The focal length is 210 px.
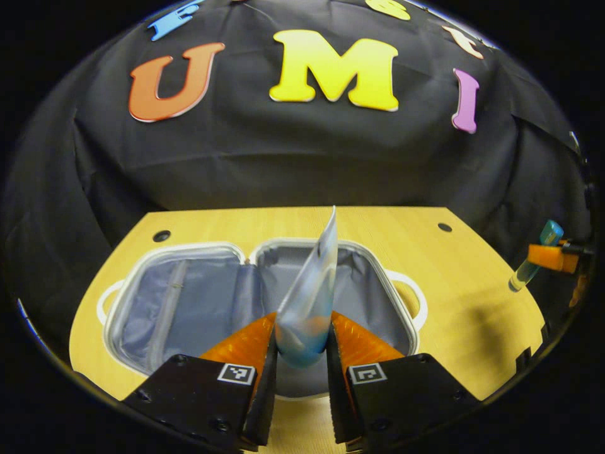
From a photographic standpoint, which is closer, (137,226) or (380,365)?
(380,365)

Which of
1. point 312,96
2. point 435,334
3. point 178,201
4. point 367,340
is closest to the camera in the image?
point 367,340

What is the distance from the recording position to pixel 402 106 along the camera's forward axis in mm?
399

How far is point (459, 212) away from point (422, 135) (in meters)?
0.392

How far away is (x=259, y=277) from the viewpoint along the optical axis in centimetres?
28.0

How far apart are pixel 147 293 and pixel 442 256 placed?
2.071ft

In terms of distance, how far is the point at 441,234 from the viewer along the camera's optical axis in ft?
1.572

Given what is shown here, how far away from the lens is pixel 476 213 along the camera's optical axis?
60.0 cm

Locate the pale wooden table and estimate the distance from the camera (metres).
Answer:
(459, 302), 0.277 metres

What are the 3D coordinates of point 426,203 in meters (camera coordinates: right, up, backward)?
(0.425, 0.093, -0.584)

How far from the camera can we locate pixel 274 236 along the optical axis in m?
0.451

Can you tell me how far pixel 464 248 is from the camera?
423mm

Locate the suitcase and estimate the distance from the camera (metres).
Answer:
(200,302), 0.252 metres

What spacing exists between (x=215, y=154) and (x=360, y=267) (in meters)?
0.457

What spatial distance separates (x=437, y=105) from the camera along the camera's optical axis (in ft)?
1.259

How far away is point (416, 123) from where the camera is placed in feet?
1.400

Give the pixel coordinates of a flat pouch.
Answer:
(311, 296)

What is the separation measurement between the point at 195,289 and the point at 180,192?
0.374m

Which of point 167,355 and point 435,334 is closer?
point 167,355

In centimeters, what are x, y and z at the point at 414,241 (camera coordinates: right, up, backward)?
(28.6, -4.2, -45.2)
